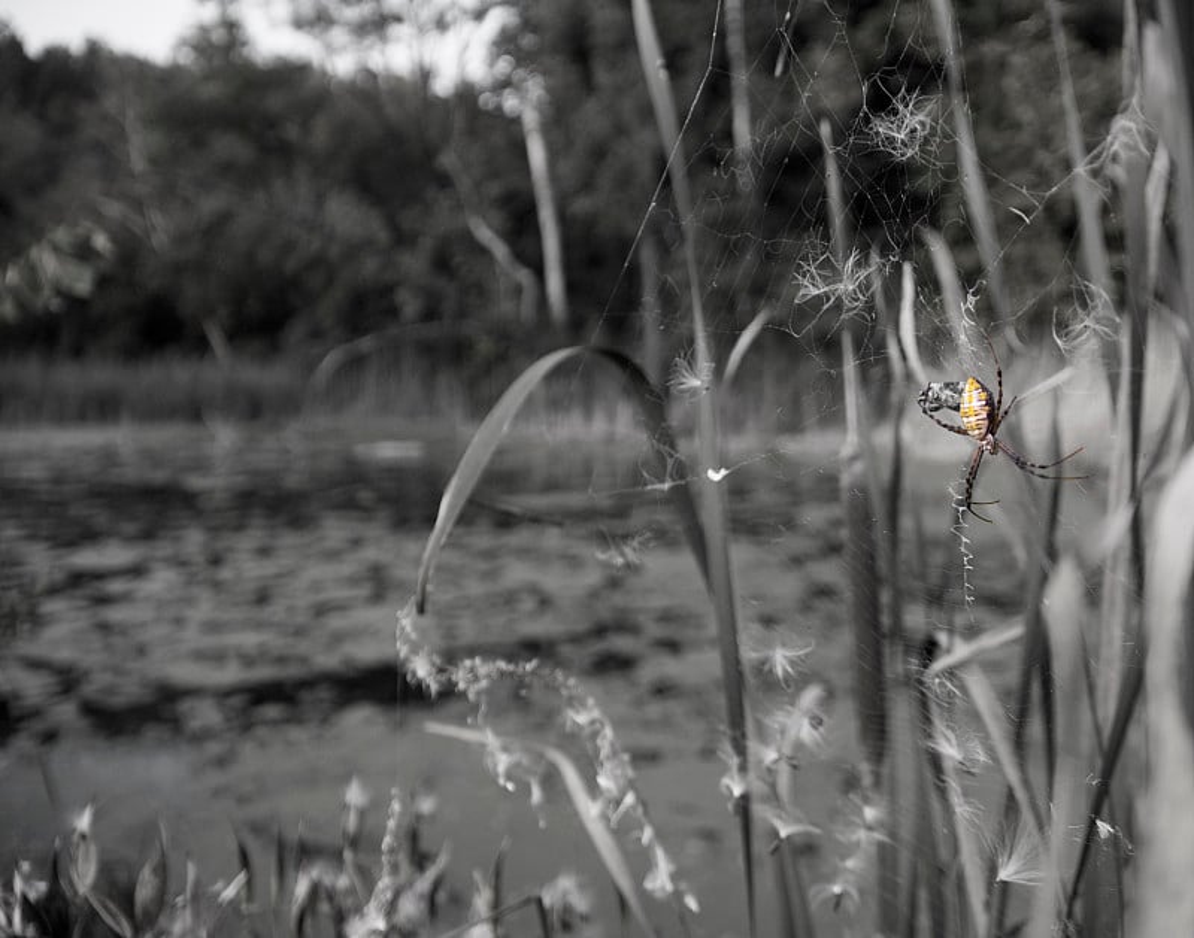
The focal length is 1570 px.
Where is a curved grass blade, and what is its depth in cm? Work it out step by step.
Pixel: (499, 433)
Endpoints: (445, 489), (666, 421)
Size in the image = √((666 - 445)² + (489 - 421)²) = 231 px
True size ≈ 6.8 cm
Depth = focal length × true size / size in the image = 1570 × 6.8 / 231 = 46.2 cm
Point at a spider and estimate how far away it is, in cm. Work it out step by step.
Pixel: (982, 425)
Endpoints: (946, 382), (1058, 480)
Size in the image = √((1058 - 946)² + (480 - 382)²) = 149 px
True size ≈ 4.1 cm
Depth = focal length × true size / size in the image = 1570 × 4.1 / 149 = 43.2 cm
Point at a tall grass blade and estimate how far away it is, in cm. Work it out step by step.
Pixel: (863, 591)
Endpoints: (845, 331), (876, 792)
Size in the image = √((876 - 845)² + (792 - 331)²) = 462 px
True size ≈ 16.1 cm
Depth = focal length × true size / size in the image = 1570 × 16.1 / 462 = 54.7 cm
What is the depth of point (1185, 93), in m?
0.329
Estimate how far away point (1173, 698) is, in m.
0.292
